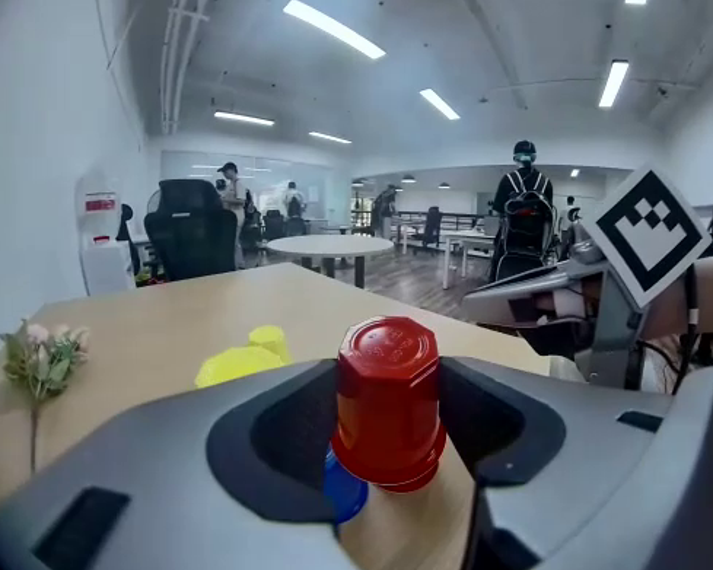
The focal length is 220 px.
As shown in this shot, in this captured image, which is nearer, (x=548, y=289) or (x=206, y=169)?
(x=548, y=289)

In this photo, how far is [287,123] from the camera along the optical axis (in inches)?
180.39

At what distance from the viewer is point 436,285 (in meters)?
2.957

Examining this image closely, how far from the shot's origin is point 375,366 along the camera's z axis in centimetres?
9.9

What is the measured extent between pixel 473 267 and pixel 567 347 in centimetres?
413.7

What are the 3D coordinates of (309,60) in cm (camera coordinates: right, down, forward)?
(-97.3, -374.4, 261.2)

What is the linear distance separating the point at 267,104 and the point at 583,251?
5.989 m

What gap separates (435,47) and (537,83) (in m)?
1.659

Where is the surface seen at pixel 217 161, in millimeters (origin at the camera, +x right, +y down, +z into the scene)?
(-3183, -2603, 4103)

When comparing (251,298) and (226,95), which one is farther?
(226,95)

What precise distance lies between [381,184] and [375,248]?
480.4 cm

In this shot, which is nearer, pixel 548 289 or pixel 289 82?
pixel 548 289

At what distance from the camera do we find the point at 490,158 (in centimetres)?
365.1

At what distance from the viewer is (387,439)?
10.3 cm

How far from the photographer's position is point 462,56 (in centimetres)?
201.3

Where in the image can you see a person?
(521, 206)

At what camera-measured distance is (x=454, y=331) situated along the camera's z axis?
0.429m

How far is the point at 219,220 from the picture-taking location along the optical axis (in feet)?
3.366
